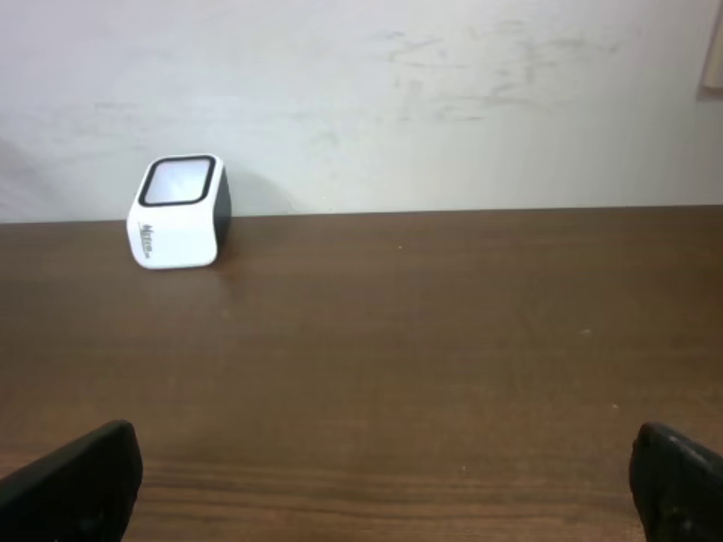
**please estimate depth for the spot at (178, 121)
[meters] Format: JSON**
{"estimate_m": 0.595}

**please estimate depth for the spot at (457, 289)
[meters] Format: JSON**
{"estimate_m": 0.460}

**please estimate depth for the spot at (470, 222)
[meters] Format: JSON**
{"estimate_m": 0.589}

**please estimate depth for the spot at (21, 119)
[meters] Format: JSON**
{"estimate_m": 0.609}

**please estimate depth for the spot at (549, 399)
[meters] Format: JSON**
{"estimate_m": 0.330}

